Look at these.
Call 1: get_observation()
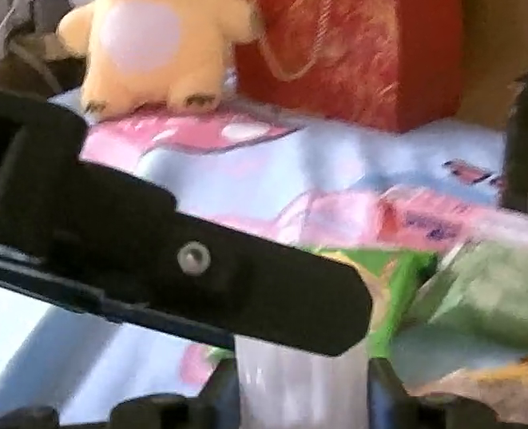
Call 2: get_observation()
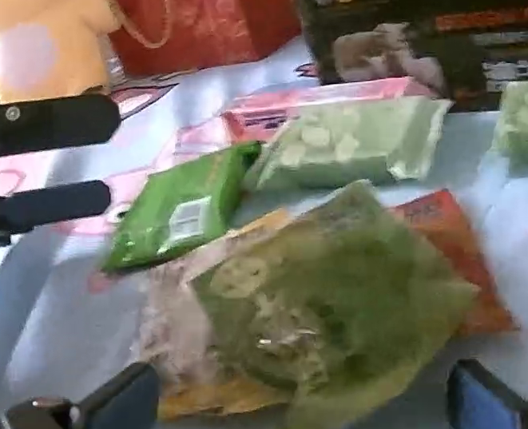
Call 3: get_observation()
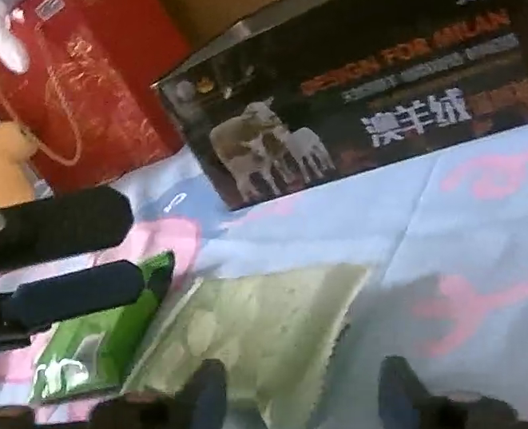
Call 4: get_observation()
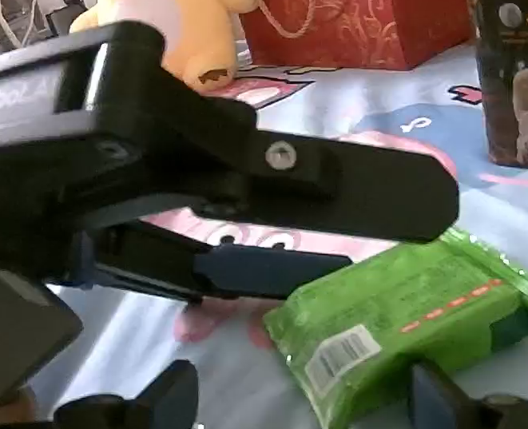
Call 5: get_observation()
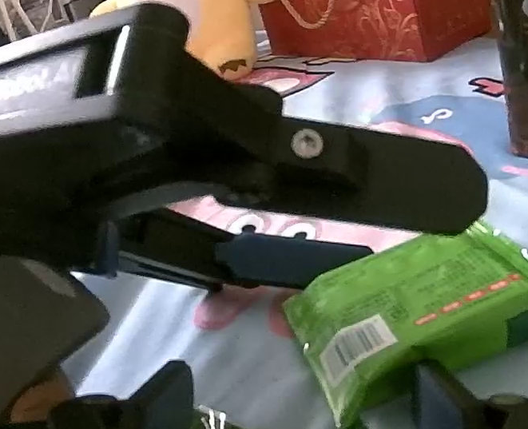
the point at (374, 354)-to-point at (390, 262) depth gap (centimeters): 3
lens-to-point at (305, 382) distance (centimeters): 17
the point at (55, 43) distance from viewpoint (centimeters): 9
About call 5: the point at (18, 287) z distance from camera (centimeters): 13
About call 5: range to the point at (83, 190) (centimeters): 11
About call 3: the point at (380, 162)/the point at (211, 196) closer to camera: point at (380, 162)
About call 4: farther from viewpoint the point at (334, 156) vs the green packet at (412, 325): green packet at (412, 325)
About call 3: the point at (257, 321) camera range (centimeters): 18
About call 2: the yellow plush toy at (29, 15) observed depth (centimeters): 53
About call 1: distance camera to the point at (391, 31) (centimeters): 43
